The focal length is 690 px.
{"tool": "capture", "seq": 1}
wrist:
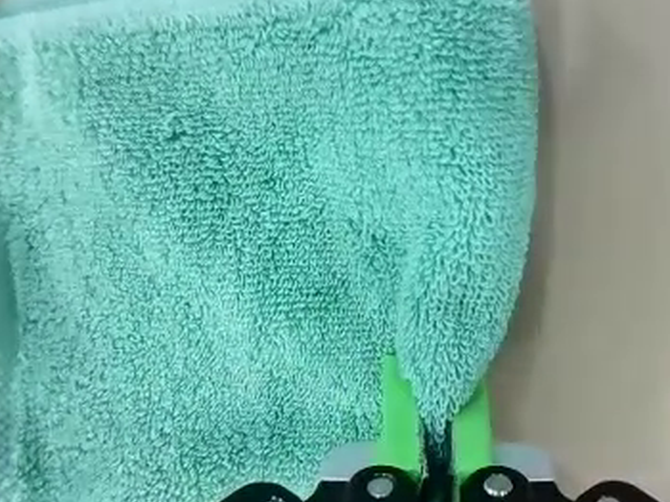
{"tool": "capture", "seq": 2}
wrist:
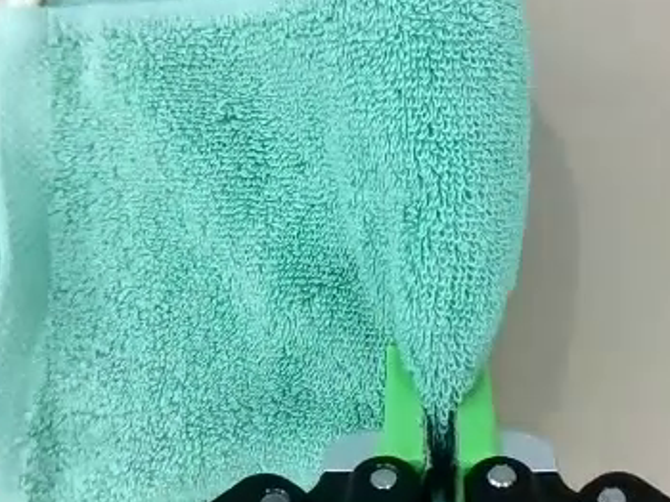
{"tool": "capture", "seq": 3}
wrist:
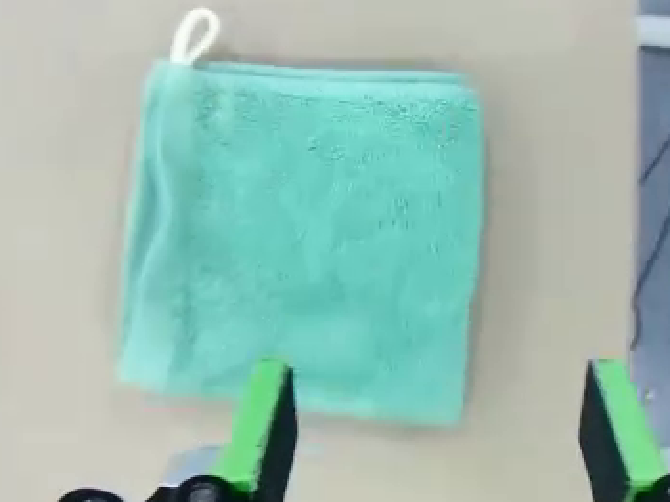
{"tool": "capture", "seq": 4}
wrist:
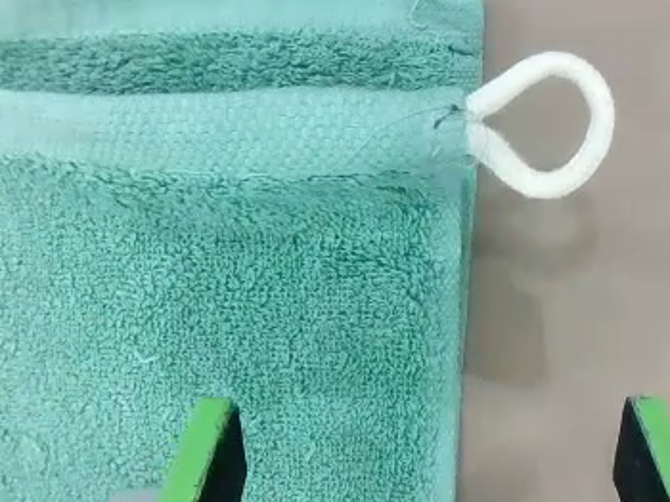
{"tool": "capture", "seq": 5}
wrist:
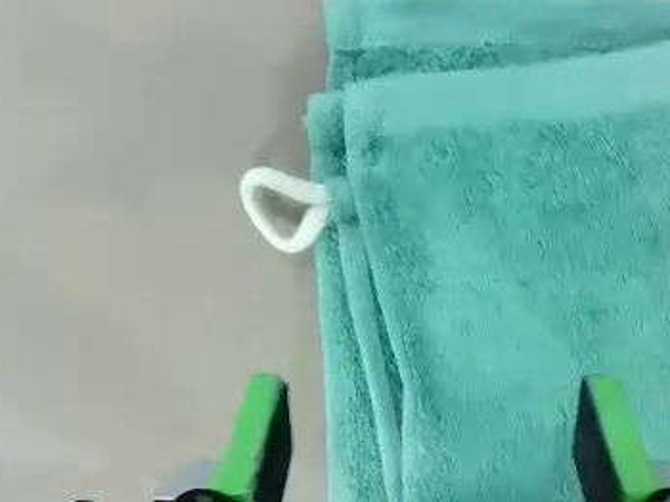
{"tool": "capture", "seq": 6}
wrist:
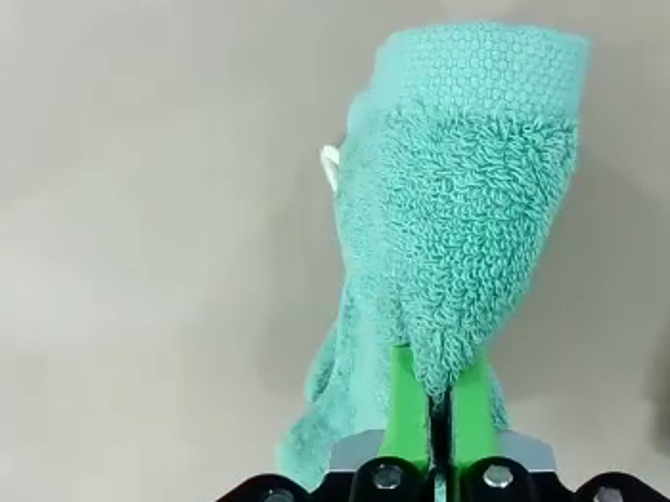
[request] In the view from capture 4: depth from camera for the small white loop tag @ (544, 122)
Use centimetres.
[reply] Roughly 15.7 cm from the viewpoint.
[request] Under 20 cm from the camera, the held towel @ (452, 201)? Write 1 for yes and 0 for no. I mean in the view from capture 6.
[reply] 1
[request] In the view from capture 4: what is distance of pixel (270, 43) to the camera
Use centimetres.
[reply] Estimated at 16.0 cm.
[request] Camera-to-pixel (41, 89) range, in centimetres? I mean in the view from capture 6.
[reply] Looks like 36.8 cm.
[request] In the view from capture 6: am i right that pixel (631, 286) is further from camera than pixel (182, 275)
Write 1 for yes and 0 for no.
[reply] 0
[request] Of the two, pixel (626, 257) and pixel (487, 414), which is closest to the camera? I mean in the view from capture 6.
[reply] pixel (487, 414)
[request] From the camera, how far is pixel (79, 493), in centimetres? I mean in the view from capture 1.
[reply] That's 16.4 cm.
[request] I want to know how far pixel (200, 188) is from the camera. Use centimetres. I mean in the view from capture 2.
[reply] Around 16.2 cm.
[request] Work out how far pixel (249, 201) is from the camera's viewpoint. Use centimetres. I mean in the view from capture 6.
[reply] Estimated at 33.5 cm.
